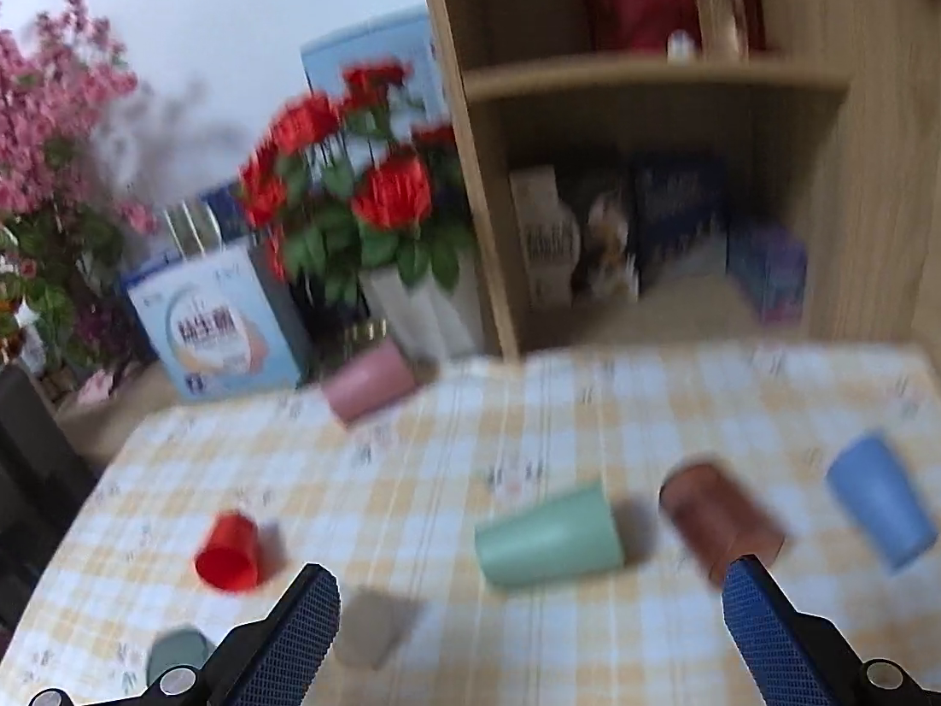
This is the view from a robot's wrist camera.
<question>Which way should I slide the picture under the crop box to centre the brown cup seen at (707,505), left or right?</question>
<answer>left</answer>
<question>Say someone nudges the brown cup seen at (707,505) straight away from the middle of the picture. Would it slide left or right?</question>
<answer>right</answer>
<question>Would the brown cup seen at (707,505) need a longer hook than the white flowerpot to pull it in to the camera?</question>
<answer>no</answer>
<question>Which has fewer pixel columns between it and the image's left edge: the white flowerpot or the translucent blue-grey cup seen at (868,478)?</question>
<answer>the white flowerpot</answer>
<question>To carry the white flowerpot over to the translucent blue-grey cup seen at (868,478), should the arm head toward the right side of the frame?</question>
<answer>yes</answer>
<question>If a portrait-mode effect kept the foreground crisp and blurred the background, which of the white flowerpot or the brown cup seen at (707,505) would end up sharper?</question>
<answer>the brown cup</answer>
